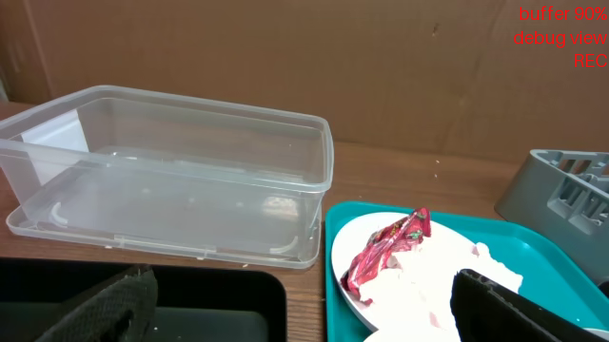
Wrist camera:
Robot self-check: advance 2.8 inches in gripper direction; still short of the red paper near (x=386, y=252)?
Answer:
Yes
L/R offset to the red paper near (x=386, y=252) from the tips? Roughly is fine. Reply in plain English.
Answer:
It comes to 3 inches right.
